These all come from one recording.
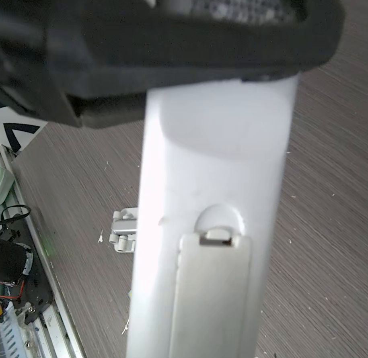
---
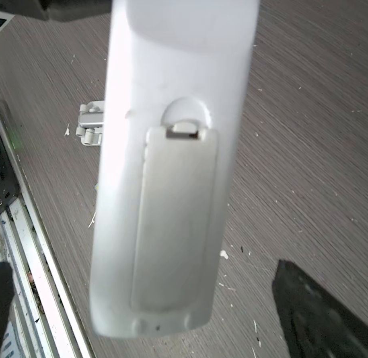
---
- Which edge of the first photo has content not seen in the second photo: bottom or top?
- Top
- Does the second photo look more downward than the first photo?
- Yes
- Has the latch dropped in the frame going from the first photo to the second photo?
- No
